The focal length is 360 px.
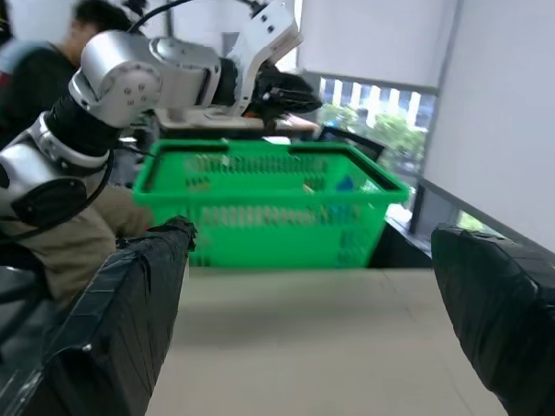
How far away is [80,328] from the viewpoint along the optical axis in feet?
0.181

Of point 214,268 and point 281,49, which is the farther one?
point 214,268

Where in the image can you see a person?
(85, 15)

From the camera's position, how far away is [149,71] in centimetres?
28.1

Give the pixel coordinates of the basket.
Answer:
[267,208]

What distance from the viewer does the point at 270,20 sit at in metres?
0.323

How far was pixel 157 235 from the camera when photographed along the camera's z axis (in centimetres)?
8.6

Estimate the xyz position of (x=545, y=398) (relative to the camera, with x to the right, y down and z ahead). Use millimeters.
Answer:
(46, 32, 62)

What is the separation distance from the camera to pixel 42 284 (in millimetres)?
932

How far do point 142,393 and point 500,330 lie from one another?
0.071 metres

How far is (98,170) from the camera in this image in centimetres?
34.2

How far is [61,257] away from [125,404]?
940 millimetres

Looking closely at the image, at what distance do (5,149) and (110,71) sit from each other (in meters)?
0.140

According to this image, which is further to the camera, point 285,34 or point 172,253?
point 285,34

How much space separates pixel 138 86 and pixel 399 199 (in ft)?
1.145

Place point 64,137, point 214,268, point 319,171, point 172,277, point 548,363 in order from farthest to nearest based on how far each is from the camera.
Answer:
point 319,171 > point 214,268 > point 64,137 > point 172,277 > point 548,363

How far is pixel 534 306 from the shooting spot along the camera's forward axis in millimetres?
62

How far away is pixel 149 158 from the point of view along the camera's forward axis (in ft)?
1.892

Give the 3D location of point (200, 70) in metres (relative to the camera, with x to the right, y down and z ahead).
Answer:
(-0.067, -0.120, 0.311)
